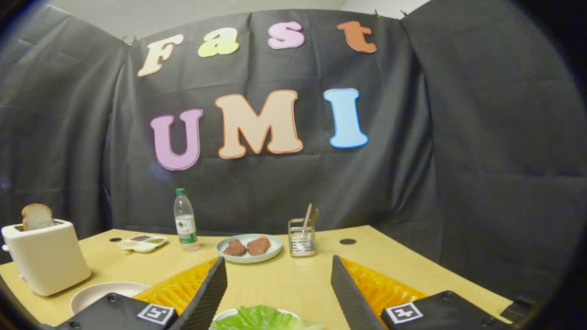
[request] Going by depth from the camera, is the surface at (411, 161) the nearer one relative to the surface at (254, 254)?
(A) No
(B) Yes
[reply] (A) No
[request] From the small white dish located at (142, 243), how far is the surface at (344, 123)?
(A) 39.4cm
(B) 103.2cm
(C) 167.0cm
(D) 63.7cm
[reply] (B) 103.2cm
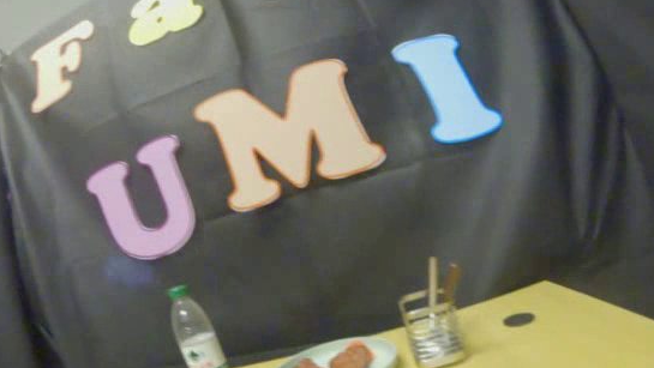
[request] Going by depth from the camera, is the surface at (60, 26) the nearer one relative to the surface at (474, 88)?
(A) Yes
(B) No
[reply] (B) No
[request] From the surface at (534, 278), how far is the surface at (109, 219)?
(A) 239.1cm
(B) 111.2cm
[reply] (B) 111.2cm
